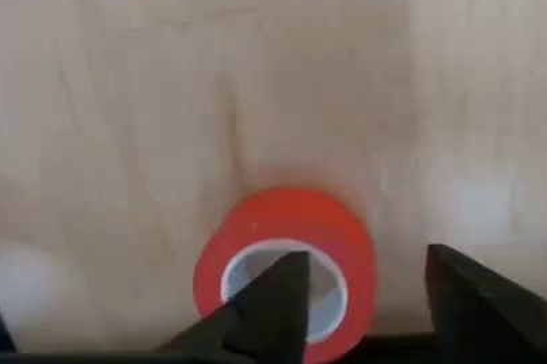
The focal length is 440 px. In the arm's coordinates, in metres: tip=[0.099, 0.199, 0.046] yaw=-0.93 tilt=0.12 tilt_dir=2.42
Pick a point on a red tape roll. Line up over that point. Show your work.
Red tape roll: at (293, 217)
Going straight down, the gripper lands at: (371, 189)
Offset right in the image: about -0.023 m
Offset up in the image: about -0.003 m
Image right, in the arm's axes = (cos(yaw), sin(yaw)) = (cos(-0.93), sin(-0.93)) = (0.598, -0.802)
Image up, in the arm's axes = (-sin(yaw), cos(yaw)) = (0.802, 0.598)
Move = offset right * image right + offset up * image up = -0.023 * (0.598, -0.802) + (-0.003) * (0.802, 0.598) = (-0.016, 0.017) m
Target = tip + move = (0.099, 0.199) + (-0.016, 0.017) = (0.083, 0.216) m
Length of the move = sqrt((-0.016)^2 + 0.017^2) = 0.023 m
Lined up before moving (within 0.02 m)? 0.023 >= 0.02, so no
